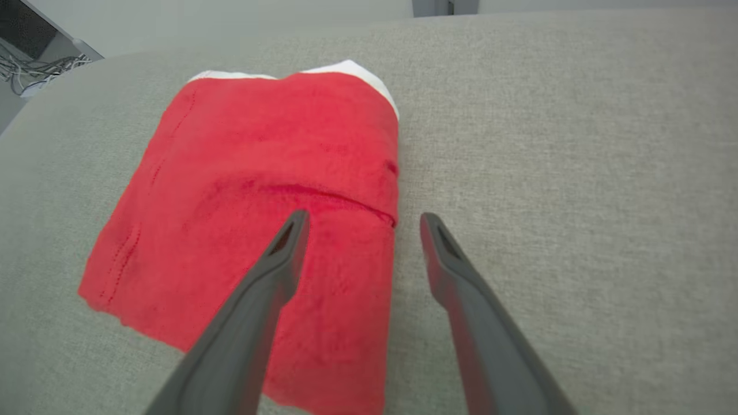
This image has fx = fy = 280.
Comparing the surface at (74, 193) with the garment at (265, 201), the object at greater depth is the surface at (74, 193).
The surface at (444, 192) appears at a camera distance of 16 cm.
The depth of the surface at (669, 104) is 16 cm.
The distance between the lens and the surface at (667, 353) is 11 cm.
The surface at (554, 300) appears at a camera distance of 13 cm.
